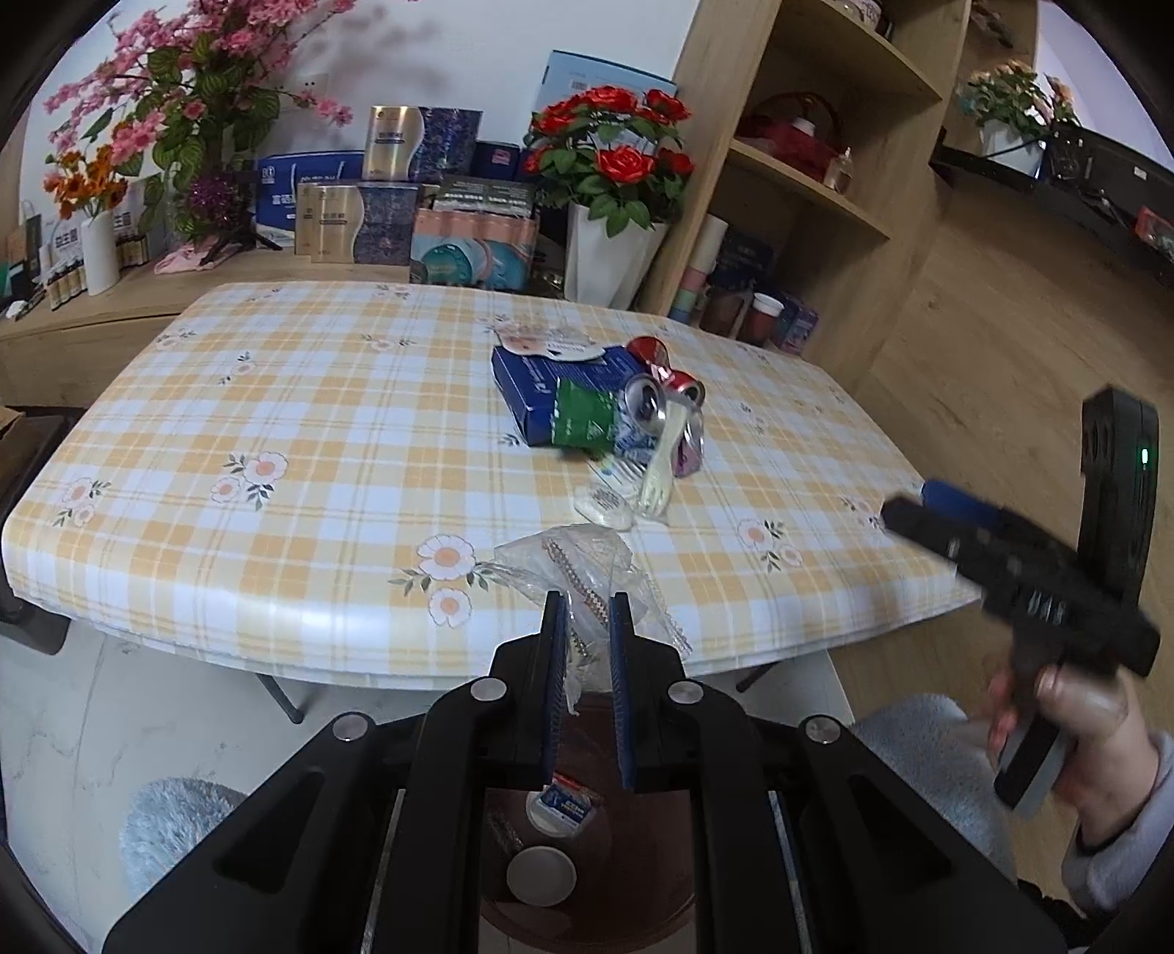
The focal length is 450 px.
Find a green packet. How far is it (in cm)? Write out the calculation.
Location: (585, 415)
Edge pixels: (553, 411), (614, 417)
Size in pixels = sqrt((614 - 553)**2 + (417 - 411)**2) = 61 px
Real size ~ 5.2 cm
Distance from the camera = focal length * real size / size in pixels = 450 * 5.2 / 61 = 38.4 cm
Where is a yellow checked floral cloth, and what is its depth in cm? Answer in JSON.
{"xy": [295, 488], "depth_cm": 28.9}
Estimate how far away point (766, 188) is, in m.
0.859
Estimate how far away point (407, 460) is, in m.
0.342
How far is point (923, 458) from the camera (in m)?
0.720
